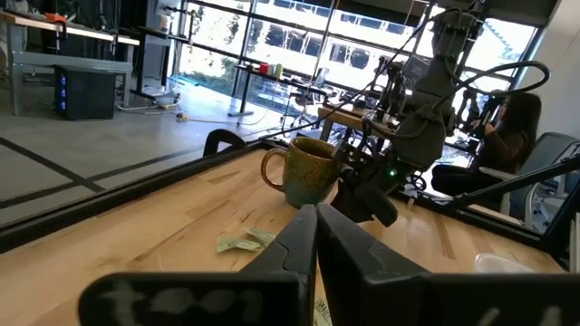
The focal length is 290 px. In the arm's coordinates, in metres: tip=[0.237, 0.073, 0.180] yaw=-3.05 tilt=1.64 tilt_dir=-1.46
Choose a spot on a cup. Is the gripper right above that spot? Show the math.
Cup: pixel (311, 167)
Spot straight below the gripper: below the image
Offset right in the image ≈ 0.043 m
Offset up in the image ≈ 0.381 m
Image right, in the arm's axes = (cos(yaw), sin(yaw)) = (cos(-3.05), sin(-3.05)) = (-0.996, -0.091)
Image up, in the arm's axes = (-sin(yaw), cos(yaw)) = (0.091, -0.996)
Move = offset right × image right + offset up × image up = 0.043 × (-0.996, -0.091) + 0.381 × (0.091, -0.996) = (-0.008, -0.383) m
Target = tip + move = (0.237, 0.073) + (-0.008, -0.383) = (0.229, -0.310) m
Length of the move = √((-0.008)² + (-0.383)²) = 0.383 m
Lined up (within 0.02 m)? 0.383 ≥ 0.02, so no
